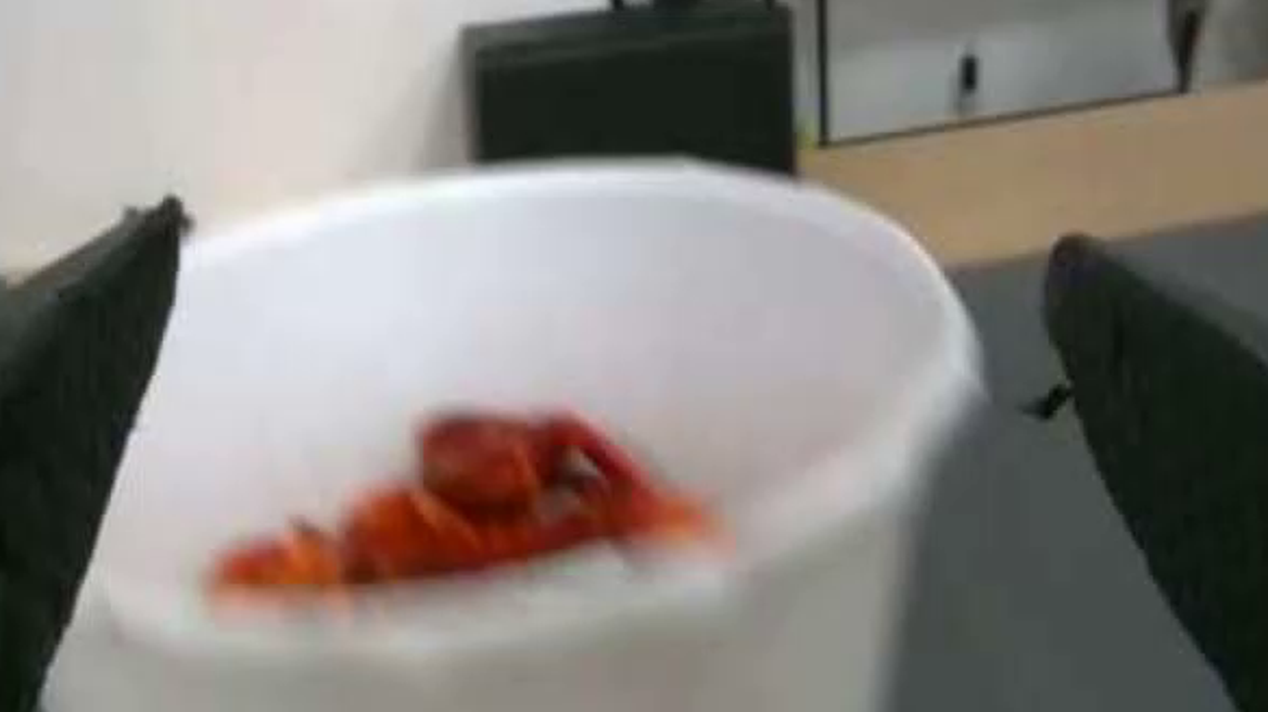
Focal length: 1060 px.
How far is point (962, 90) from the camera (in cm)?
301.5
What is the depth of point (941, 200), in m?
0.67
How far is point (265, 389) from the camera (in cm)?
34.5
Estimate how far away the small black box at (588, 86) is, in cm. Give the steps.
Actual size ≈ 20.1 cm
Opposite edges: (470, 86), (791, 86)
Size in pixels = 791 − 470 = 321 px
Distance from the camera = focal length × actual size / size in pixels = 1060 × 20.1 / 321 = 66.4 cm
